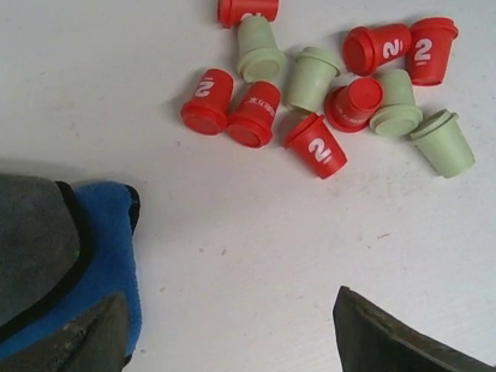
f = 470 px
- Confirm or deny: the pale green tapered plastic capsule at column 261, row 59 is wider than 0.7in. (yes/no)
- Yes.
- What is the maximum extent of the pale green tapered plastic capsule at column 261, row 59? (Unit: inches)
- 1.9in.
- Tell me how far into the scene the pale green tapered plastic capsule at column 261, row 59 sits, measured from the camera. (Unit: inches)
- 13.6in.
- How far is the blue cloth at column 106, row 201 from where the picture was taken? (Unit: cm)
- 33.8cm.
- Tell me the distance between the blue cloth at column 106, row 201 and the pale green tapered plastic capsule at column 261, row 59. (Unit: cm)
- 15.3cm.
